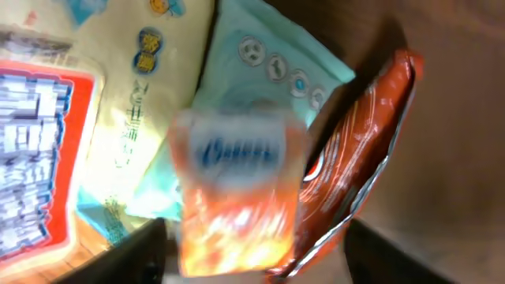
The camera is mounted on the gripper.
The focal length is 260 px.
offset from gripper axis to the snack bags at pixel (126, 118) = left 5.5 cm; up 3.2 cm
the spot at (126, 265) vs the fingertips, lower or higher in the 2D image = lower
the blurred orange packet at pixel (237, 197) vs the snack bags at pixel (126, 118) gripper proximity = the blurred orange packet
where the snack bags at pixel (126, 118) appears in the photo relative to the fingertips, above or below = above
